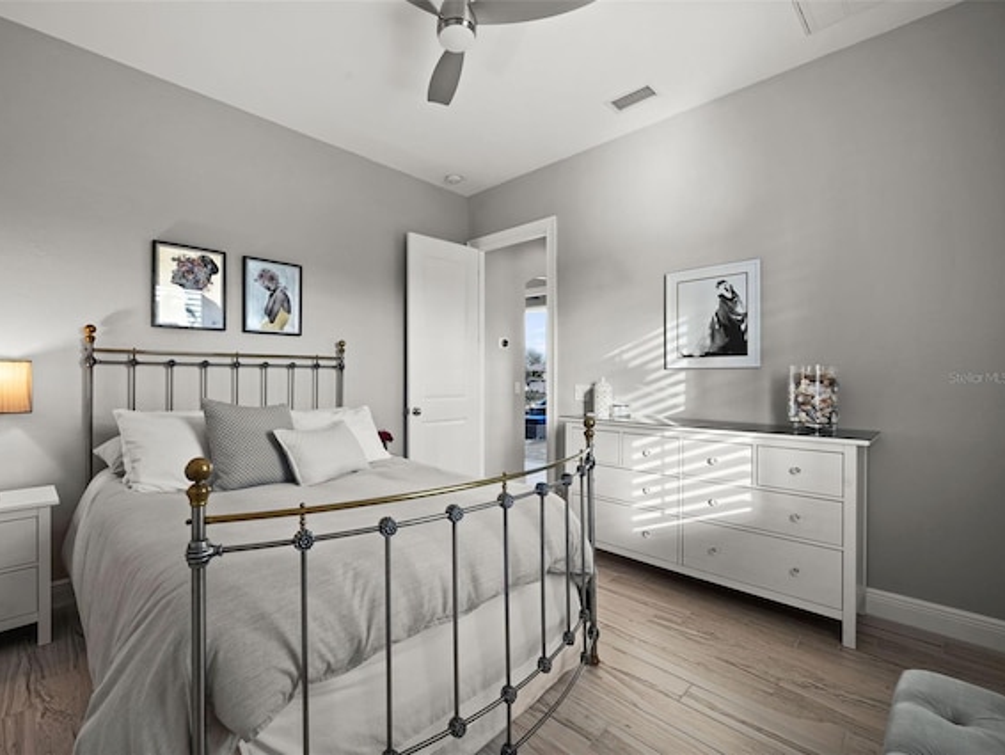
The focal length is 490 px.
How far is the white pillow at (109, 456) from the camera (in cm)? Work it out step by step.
Endpoints: (117, 435), (117, 476)
Physical size ≈ 20.3 cm
Size in the image = 476 - 435 = 41 px
Depth = focal length · physical size / size in the image = 490 · 20.3 / 41 = 242.6 cm
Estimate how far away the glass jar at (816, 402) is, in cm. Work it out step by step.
Endpoints: (813, 364), (813, 431)
Physical size ≈ 34.6 cm
Size in the image = 431 - 364 = 67 px
Depth = focal length · physical size / size in the image = 490 · 34.6 / 67 = 253.0 cm
